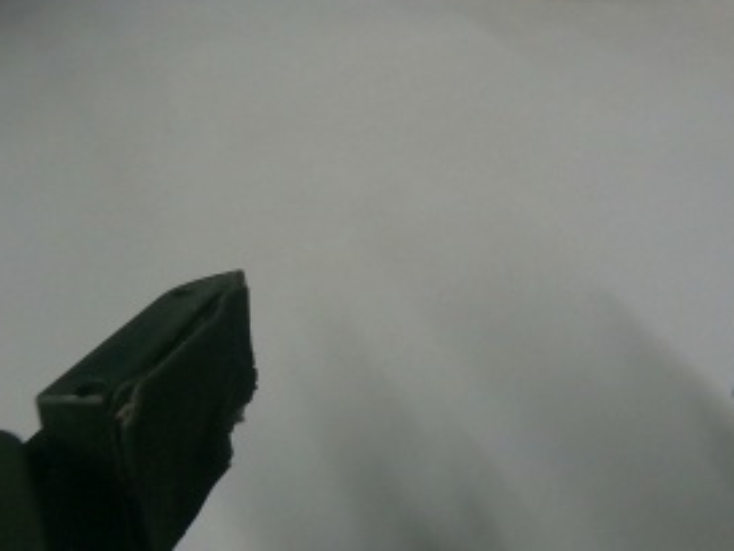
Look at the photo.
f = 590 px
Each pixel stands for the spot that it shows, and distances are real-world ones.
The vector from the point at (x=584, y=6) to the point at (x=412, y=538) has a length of 255 millimetres.
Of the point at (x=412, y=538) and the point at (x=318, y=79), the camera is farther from the point at (x=318, y=79).
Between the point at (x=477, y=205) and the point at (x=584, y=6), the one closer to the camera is the point at (x=477, y=205).
